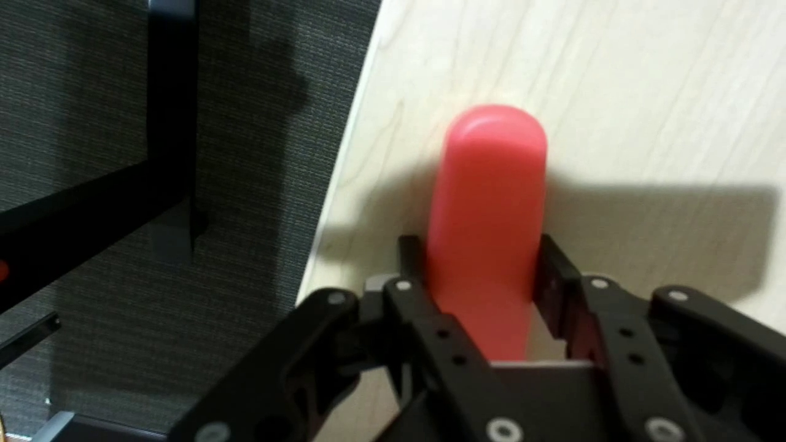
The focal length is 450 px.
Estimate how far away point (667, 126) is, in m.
0.16
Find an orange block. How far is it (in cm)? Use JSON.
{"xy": [489, 228], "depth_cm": 15.2}
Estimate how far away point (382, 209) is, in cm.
16.8
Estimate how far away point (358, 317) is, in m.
0.12
